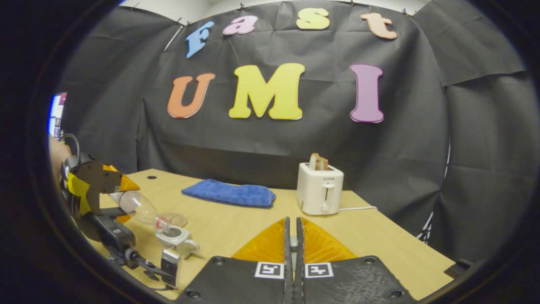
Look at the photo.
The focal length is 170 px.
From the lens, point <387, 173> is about 573 mm away.
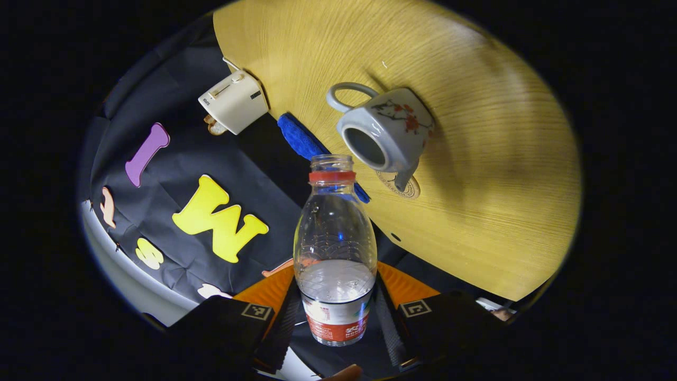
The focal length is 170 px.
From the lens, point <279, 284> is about 96 mm away.
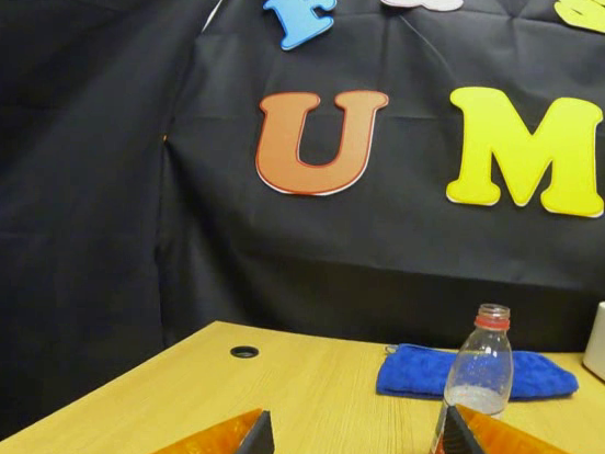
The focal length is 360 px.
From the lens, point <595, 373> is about 423 mm away.
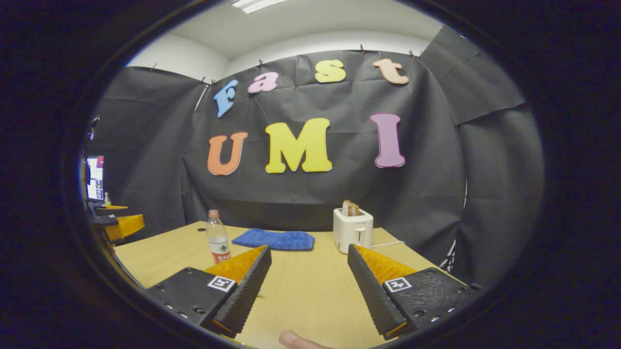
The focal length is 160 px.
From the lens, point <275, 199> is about 787 mm away.
